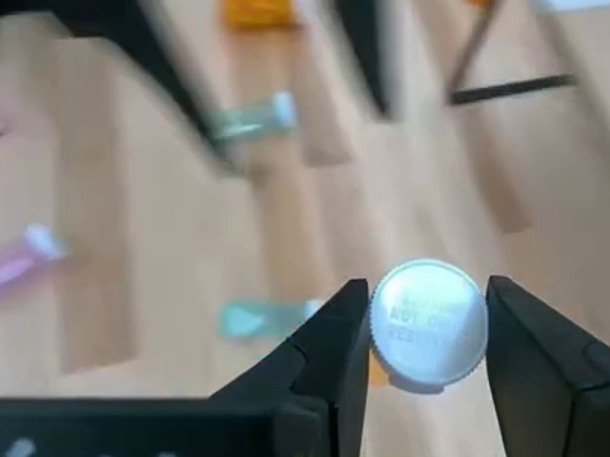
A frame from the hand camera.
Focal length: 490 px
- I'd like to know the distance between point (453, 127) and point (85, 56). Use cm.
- 30.3 centimeters.
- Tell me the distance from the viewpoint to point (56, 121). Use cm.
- 39.3 centimeters.
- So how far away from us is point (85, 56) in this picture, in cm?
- 41.6 centimeters.
